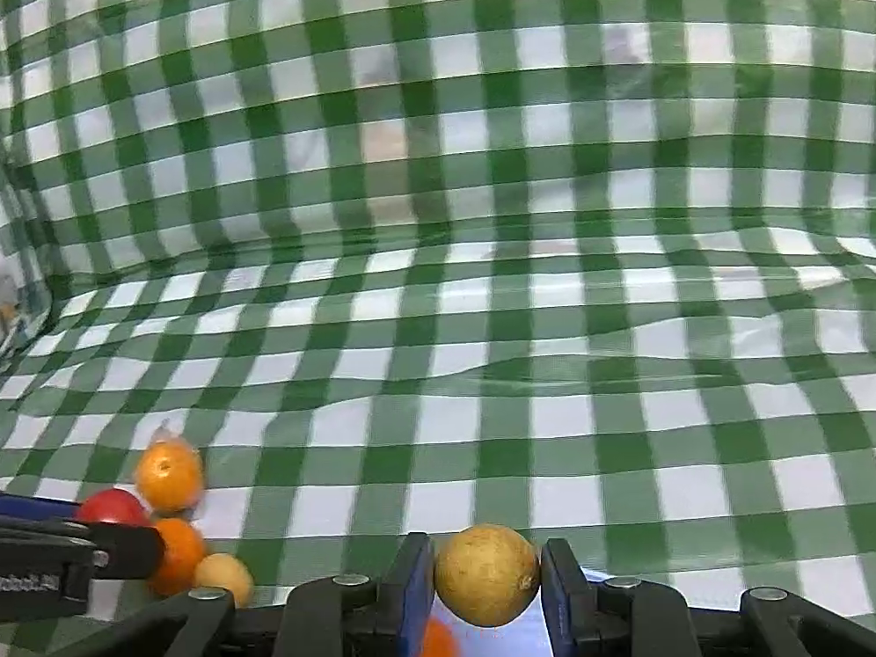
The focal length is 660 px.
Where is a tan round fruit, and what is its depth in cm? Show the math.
Location: (485, 573)
Edge pixels: (487, 523), (487, 628)
Apparent span = 628 - 523 = 105 px
Actual span: about 2.2 cm
Distance = focal length * actual span / apparent span = 660 * 2.2 / 105 = 13.8 cm
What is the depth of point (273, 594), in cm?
29.1
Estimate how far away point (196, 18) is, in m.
0.403
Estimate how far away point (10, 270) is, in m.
0.456
